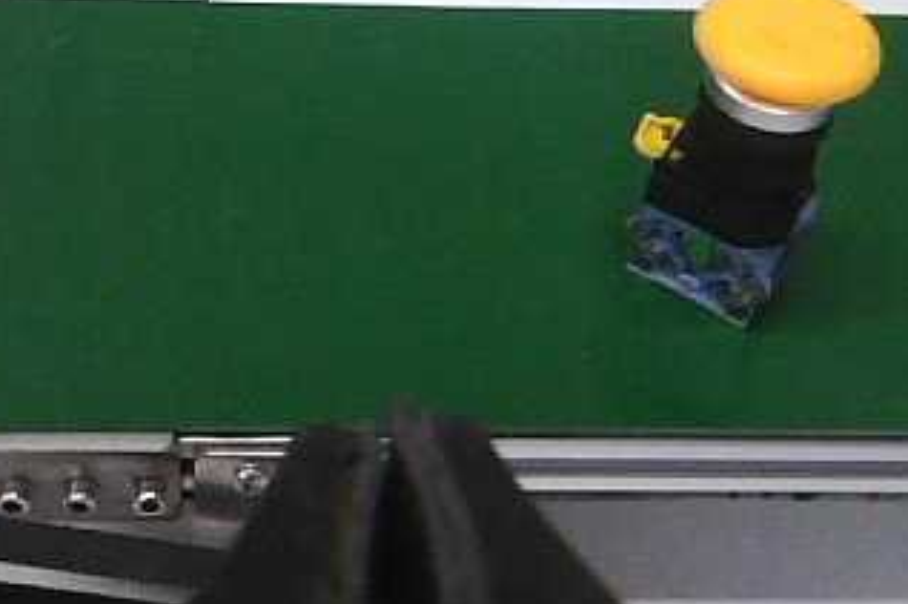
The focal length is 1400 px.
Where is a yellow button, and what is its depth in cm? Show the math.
Position in the image: (780, 38)
Edge pixels: (697, 44), (877, 44)
Span in the image = 877 - 697 = 180 px
True span ≈ 3.6 cm
Distance from the camera = focal length · true span / span in the image = 1400 · 3.6 / 180 = 28.0 cm
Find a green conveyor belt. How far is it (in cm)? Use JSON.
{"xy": [167, 213], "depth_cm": 34.5}
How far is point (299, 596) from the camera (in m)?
0.087
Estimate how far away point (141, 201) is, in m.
0.347
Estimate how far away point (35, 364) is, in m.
0.310
